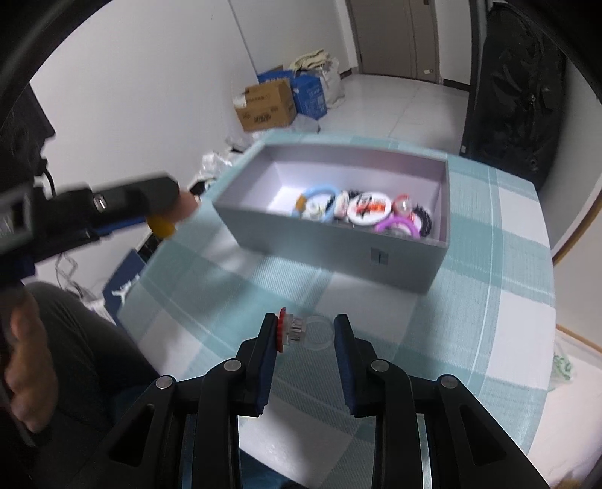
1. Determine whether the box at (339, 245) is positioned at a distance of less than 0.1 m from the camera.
Nope
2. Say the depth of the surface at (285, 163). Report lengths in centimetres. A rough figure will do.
Close to 24 cm.
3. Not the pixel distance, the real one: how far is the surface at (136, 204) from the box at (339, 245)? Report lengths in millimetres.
approx 123 mm
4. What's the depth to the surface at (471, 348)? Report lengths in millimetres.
I'd estimate 130 mm.
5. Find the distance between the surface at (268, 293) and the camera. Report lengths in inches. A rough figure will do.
Somewhere near 8 in.
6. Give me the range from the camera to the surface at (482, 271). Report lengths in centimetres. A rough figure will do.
Depth: 16 cm.
